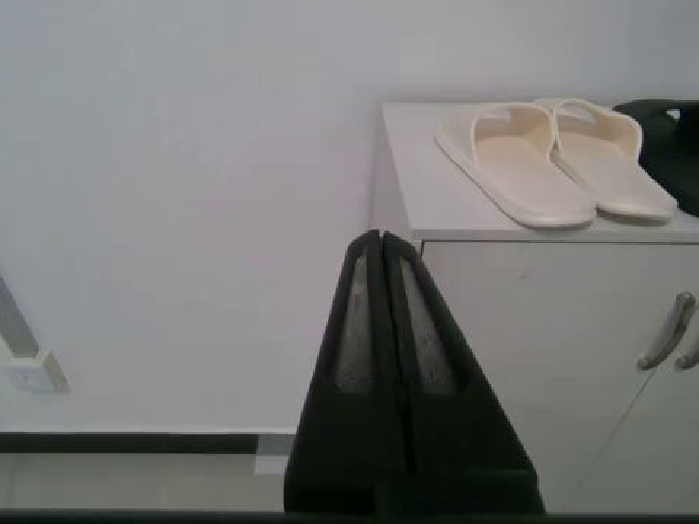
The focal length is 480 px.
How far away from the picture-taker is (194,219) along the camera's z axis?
20.77 inches

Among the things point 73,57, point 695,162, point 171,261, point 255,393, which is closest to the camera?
point 695,162

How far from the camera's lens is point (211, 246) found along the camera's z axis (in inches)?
21.62

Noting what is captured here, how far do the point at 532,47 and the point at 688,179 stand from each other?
0.20 m

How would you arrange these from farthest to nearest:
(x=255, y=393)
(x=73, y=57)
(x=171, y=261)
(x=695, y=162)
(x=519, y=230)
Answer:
1. (x=255, y=393)
2. (x=171, y=261)
3. (x=73, y=57)
4. (x=695, y=162)
5. (x=519, y=230)

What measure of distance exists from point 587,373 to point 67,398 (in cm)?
69.9

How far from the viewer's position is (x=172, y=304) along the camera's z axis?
59.6cm

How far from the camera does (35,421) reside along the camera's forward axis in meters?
0.72

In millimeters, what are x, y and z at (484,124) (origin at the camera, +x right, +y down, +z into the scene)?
(94, -97, 336)

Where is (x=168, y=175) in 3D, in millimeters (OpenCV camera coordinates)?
(-191, -91, 495)

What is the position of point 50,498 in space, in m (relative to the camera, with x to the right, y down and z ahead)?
(-0.467, 0.369, 0.716)

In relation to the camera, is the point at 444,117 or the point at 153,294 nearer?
the point at 444,117

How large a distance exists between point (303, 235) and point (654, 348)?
1.161 feet

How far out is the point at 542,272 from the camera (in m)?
0.30

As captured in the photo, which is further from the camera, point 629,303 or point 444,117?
point 444,117

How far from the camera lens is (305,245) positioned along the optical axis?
1.816 ft

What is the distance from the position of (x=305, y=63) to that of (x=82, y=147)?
24.1 centimetres

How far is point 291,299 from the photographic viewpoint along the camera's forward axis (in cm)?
59.8

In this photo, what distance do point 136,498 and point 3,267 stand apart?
41.1 cm

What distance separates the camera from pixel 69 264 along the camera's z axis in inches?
21.76

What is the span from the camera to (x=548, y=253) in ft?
0.95

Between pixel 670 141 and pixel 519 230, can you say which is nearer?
pixel 519 230

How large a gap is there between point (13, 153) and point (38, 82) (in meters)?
0.09
